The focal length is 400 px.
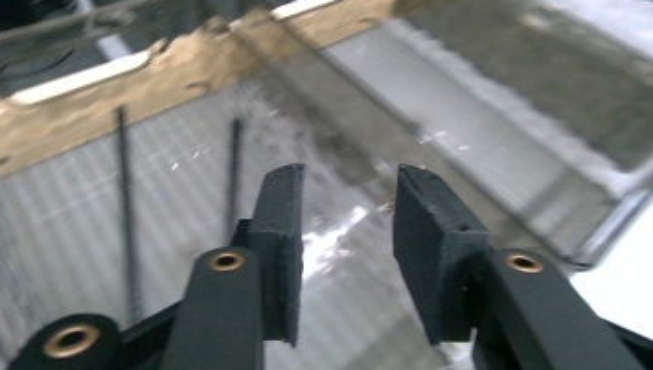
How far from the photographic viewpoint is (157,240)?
22.3cm

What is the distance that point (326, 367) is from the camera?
0.20m

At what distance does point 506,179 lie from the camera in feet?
0.93

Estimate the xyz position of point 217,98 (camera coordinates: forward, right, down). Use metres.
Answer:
(0.290, -0.080, -0.064)

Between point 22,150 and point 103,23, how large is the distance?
96 mm

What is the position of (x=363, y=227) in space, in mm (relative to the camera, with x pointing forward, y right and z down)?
(218, 20, 23)

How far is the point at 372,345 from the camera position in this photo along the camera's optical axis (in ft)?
0.68

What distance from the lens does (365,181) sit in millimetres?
193

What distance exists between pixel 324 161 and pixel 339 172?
11 millimetres

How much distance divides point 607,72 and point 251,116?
8.96 inches

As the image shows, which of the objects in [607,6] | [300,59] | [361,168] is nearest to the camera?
[361,168]

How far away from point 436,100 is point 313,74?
0.13m

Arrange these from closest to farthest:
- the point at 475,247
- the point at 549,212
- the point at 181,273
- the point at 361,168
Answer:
the point at 475,247
the point at 361,168
the point at 181,273
the point at 549,212

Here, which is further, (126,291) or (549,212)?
(549,212)

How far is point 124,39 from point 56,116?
6.6 cm

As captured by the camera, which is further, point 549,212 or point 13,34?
point 549,212

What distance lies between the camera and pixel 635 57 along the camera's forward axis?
0.868 feet

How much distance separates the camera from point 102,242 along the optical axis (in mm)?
218

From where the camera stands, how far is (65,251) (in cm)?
21.3

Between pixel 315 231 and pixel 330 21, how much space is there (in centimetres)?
20.3

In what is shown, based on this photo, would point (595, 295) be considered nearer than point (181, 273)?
No

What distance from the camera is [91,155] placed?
250mm

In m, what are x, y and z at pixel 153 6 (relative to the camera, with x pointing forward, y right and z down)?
(0.238, -0.107, -0.111)
